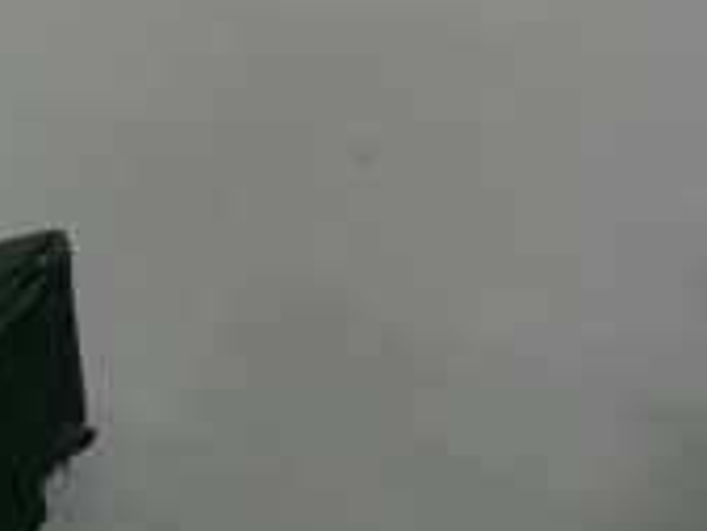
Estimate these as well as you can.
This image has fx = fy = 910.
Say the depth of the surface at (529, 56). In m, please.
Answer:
0.141 m, roughly.
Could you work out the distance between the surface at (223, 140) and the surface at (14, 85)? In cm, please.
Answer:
Estimated: 3.3 cm.
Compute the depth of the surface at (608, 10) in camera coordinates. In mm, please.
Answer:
146 mm, roughly.
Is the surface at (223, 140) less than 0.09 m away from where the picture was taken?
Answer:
No
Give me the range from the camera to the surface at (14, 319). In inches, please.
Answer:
Close to 3.1 in.
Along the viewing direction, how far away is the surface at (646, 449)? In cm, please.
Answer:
I'd estimate 11.4 cm.
